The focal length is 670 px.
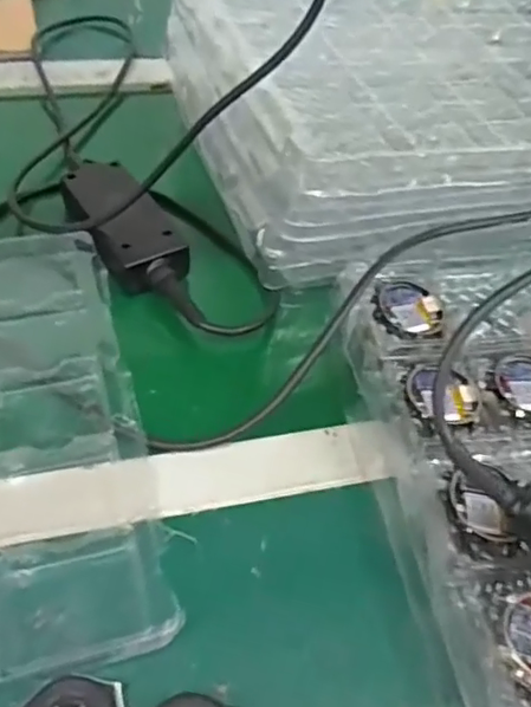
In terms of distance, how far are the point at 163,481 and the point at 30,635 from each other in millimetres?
104

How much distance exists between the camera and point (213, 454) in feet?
1.33

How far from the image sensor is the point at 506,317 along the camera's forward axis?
0.48 metres

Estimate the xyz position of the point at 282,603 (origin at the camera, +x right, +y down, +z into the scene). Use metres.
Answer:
(0.009, 0.134, 0.356)

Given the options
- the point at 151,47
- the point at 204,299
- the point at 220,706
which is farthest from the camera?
the point at 151,47

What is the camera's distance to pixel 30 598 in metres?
0.34

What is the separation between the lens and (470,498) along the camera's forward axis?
0.36m

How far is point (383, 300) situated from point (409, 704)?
234 mm

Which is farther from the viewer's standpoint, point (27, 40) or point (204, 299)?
point (27, 40)

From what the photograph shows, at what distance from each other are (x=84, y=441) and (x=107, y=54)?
43.7 centimetres

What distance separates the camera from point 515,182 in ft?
1.62

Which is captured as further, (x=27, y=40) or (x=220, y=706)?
(x=27, y=40)

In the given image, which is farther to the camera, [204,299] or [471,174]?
[204,299]

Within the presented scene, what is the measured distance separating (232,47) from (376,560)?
373 mm

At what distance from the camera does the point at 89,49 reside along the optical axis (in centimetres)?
66.0

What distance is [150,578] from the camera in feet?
1.10

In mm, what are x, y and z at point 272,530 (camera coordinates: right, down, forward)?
(4, 100, 378)

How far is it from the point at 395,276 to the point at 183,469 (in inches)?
7.71

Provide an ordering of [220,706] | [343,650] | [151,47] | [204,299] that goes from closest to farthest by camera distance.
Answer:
[220,706], [343,650], [204,299], [151,47]

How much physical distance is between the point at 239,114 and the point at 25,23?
0.34 metres

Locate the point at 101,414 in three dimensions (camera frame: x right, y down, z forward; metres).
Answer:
(-0.101, 0.038, 0.412)

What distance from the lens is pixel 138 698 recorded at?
0.32 m

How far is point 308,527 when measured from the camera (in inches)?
14.92
